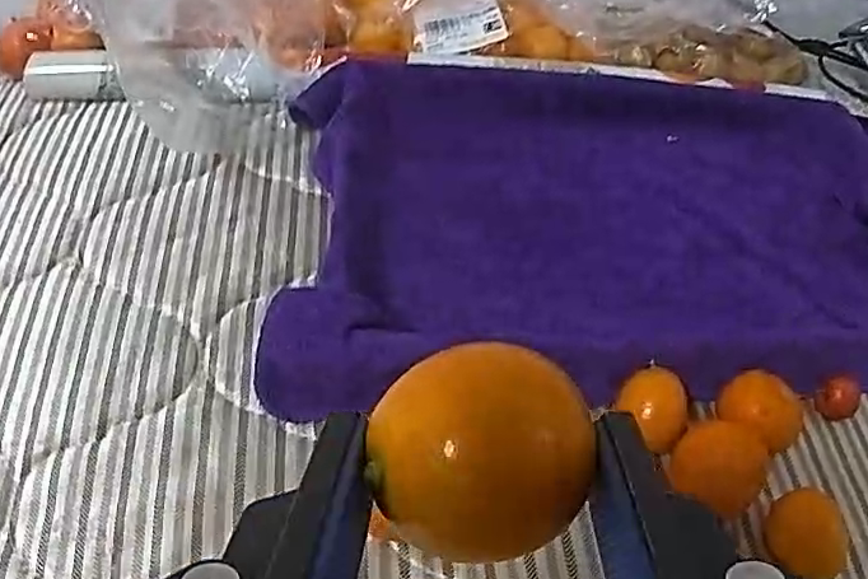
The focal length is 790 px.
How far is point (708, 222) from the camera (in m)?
0.43
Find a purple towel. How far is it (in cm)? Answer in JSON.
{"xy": [615, 227], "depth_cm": 41.8}
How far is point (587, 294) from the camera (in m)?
0.38
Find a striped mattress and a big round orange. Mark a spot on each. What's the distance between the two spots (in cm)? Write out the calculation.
Striped mattress: pixel (56, 428), depth ≈ 29.0 cm
Big round orange: pixel (480, 444), depth ≈ 10.2 cm
Gap in the image plane ≈ 18.7 cm
Depth gap = 29.0 − 10.2 = 18.8 cm
Straight-line distance = √(gap in the image plane² + depth gap²) = √(18.7² + 18.8²) = 26.5 cm
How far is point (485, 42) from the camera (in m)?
0.50
